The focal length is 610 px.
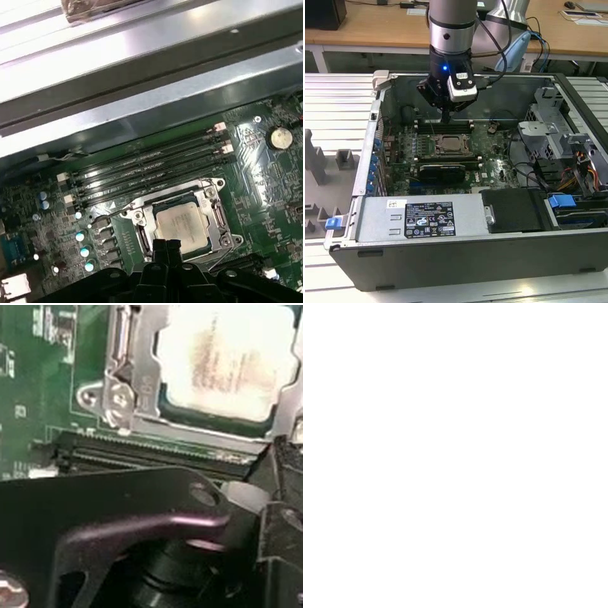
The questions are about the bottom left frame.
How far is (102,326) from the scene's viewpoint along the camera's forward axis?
0.220 metres

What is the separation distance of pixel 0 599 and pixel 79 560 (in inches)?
0.77

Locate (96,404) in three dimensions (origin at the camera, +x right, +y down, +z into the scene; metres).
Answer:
(-0.020, -0.019, 0.234)

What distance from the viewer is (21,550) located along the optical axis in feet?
0.260

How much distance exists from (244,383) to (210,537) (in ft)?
0.384

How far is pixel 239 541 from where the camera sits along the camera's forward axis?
0.364ft

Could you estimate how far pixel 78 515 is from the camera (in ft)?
0.296

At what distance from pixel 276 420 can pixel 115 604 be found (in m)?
0.130

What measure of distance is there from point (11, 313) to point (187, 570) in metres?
0.145

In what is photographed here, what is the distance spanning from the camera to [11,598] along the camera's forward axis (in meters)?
0.072

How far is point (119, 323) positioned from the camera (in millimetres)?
213

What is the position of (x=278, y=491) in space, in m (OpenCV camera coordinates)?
(0.028, 0.008, 0.132)

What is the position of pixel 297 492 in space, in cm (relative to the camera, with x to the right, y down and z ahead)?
(3.3, 0.8, 13.6)

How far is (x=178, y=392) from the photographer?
0.219 m

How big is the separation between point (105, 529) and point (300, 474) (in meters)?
0.070

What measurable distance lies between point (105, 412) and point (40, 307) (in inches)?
1.66

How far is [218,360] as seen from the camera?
8.31 inches

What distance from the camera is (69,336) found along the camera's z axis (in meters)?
0.224
